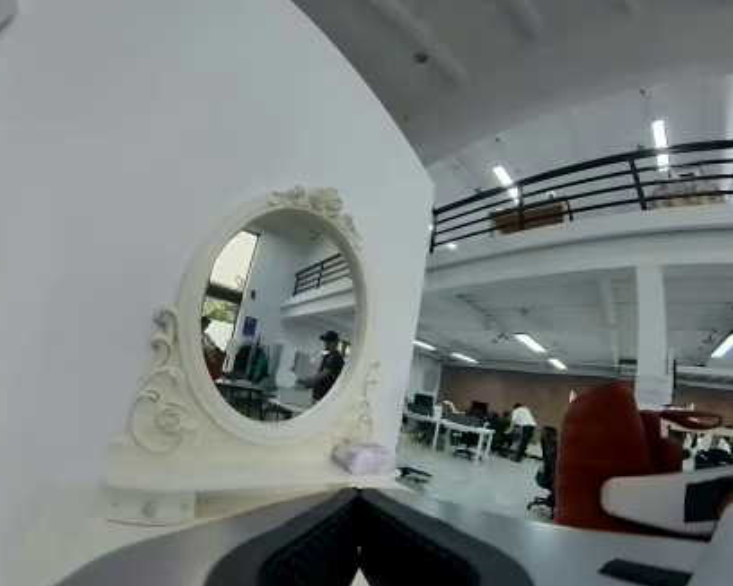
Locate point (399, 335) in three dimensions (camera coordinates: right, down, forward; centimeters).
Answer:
(11.8, 14.6, 94.3)

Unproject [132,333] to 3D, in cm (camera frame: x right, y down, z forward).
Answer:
(-47.1, 5.8, 43.9)

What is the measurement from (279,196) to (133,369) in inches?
20.56

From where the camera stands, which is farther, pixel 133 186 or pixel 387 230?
pixel 387 230

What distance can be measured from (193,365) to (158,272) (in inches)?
8.31

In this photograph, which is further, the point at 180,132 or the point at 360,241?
the point at 360,241

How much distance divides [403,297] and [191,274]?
0.684 meters

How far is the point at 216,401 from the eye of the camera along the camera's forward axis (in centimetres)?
51.9

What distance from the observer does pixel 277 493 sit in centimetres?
49.8

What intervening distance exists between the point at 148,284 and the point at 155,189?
8.36 inches

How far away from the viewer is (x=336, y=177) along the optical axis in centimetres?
83.8

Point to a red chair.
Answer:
[618, 450]

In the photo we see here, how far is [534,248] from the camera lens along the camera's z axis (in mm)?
2497

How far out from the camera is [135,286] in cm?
45.7

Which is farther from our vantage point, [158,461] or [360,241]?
[360,241]

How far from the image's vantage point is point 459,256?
124.32 inches

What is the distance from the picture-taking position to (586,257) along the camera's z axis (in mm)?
2105

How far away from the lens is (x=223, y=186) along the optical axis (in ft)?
1.980

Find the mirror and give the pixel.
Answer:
(281, 322)
